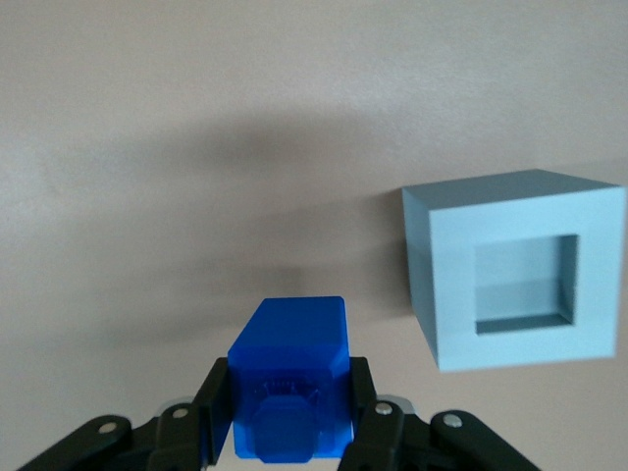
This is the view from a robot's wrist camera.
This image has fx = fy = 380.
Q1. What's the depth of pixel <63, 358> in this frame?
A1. About 302 mm from the camera.

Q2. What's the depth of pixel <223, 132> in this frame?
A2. About 252 mm from the camera.

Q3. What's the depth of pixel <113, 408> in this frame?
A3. About 312 mm from the camera.

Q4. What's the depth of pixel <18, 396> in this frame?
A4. About 313 mm from the camera.

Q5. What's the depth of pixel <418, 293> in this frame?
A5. About 240 mm from the camera.

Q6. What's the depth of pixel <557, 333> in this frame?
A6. About 194 mm from the camera.

